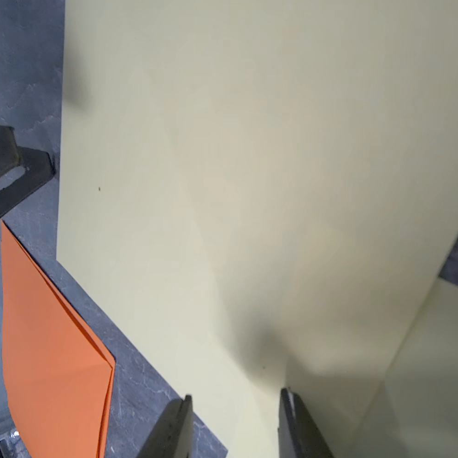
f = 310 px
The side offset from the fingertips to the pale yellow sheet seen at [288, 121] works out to 0.015 m right.
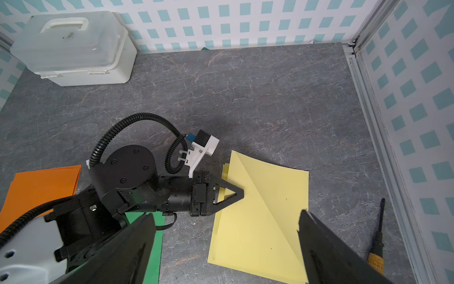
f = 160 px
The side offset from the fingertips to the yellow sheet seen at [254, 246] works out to 0.063 m right.
